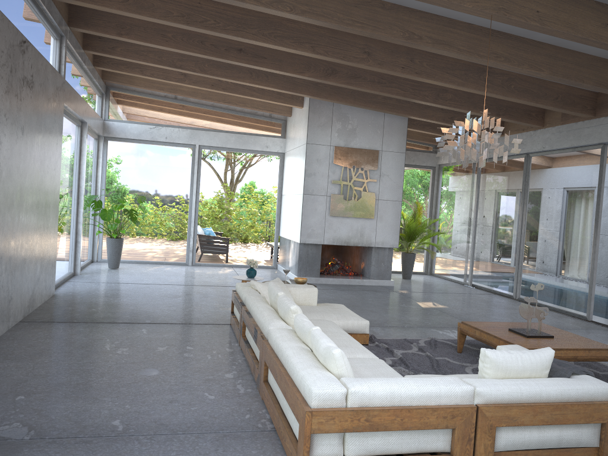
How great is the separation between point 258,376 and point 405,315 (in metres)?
3.91

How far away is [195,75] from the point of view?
32.7 feet

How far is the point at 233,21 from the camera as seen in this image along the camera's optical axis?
6.72 m

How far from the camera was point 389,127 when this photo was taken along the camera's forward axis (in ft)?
34.2

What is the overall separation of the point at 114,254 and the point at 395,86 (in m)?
6.13

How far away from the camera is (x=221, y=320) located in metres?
6.49

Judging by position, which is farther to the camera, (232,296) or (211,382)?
(232,296)

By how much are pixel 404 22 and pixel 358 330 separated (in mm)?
3502

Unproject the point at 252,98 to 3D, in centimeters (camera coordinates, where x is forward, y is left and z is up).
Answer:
(1029, 100, 253)

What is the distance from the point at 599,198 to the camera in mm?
8081

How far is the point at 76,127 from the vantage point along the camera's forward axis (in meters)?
8.91

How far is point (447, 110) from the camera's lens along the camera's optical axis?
10033 millimetres

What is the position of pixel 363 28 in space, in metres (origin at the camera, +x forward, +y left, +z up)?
(5.90, -0.67, 2.23)

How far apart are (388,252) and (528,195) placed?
2836 mm

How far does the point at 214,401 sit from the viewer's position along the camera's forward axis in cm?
384

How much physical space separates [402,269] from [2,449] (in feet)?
32.2

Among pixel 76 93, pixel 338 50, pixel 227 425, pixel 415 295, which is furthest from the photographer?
pixel 415 295

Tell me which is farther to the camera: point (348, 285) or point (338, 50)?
point (348, 285)

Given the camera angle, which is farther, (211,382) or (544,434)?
(211,382)

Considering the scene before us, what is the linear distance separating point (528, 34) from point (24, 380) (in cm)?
635

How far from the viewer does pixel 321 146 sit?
10117 mm

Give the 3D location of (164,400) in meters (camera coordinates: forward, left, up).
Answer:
(3.79, 1.01, -1.24)

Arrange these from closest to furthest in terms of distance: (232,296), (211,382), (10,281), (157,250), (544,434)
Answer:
1. (544,434)
2. (211,382)
3. (10,281)
4. (232,296)
5. (157,250)
